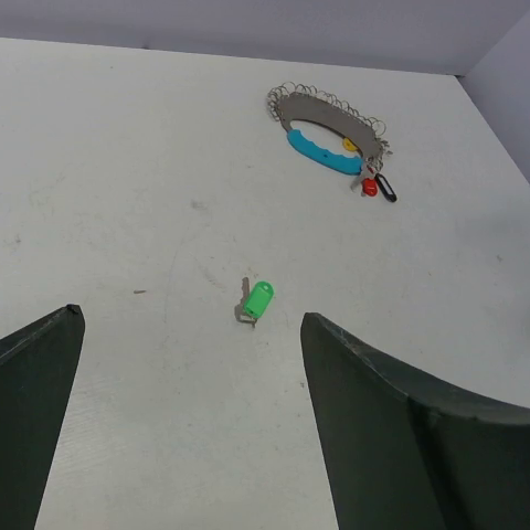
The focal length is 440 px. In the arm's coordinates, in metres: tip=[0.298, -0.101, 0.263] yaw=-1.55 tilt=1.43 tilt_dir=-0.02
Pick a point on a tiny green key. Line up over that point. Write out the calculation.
Tiny green key: pixel (258, 298)
Spot straight below the gripper: (105, 438)
Offset right in the image ~ 0.138 m
Offset up in the image ~ 0.146 m
Image right, in the arm's axes = (cos(yaw), sin(yaw)) = (cos(-1.55), sin(-1.55)) = (0.021, -1.000)
Image up, in the arm's axes = (-sin(yaw), cos(yaw)) = (1.000, 0.021)
Move = offset right * image right + offset up * image up = 0.138 * (0.021, -1.000) + 0.146 * (1.000, 0.021) = (0.149, -0.135) m
Goal = tip + move = (0.298, -0.101) + (0.149, -0.135) = (0.447, -0.236) m
Length of the move = sqrt(0.149**2 + (-0.135)**2) = 0.201 m
Lined up before moving (within 0.02 m)? 0.201 >= 0.02, so no
